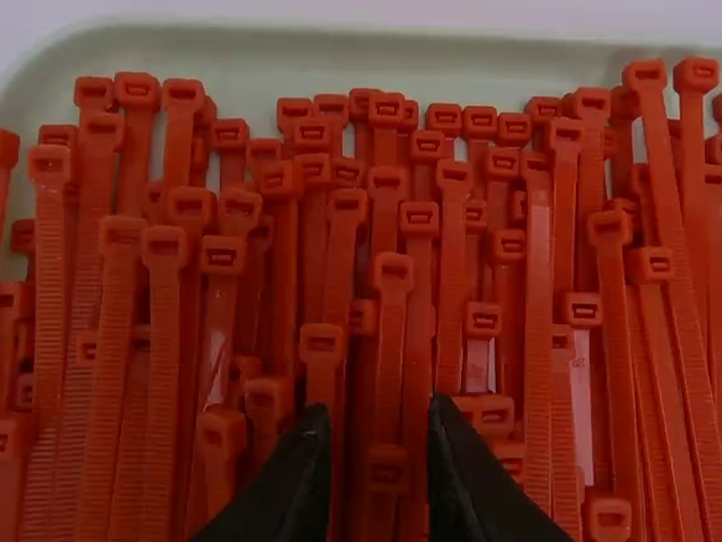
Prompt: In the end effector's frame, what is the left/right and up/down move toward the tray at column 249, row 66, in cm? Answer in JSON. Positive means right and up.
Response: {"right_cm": -3.6, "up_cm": 6.0}

